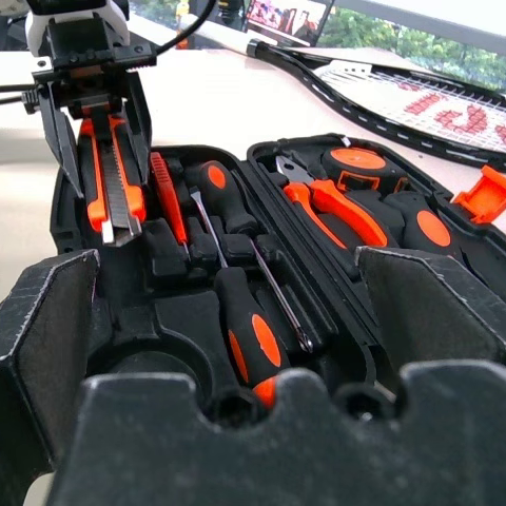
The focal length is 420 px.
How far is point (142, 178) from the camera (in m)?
0.246
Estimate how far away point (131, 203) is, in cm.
22.7
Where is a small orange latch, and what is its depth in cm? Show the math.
Pixel: (494, 192)
Edges: (475, 184), (503, 210)
Span in pixels = √((503 - 475)² + (210 - 184)²) = 38 px
Real span ≈ 2.7 cm
Distance = focal length × real span / span in pixels = 420 × 2.7 / 38 = 29.8 cm
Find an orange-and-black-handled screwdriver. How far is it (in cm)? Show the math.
Pixel: (218, 189)
Edges: (209, 209), (239, 193)
Span in pixels = √((239 - 209)² + (209 - 193)²) = 34 px
Real span ≈ 2.5 cm
Distance = focal length × real span / span in pixels = 420 × 2.5 / 34 = 30.9 cm
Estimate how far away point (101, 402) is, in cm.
4.7
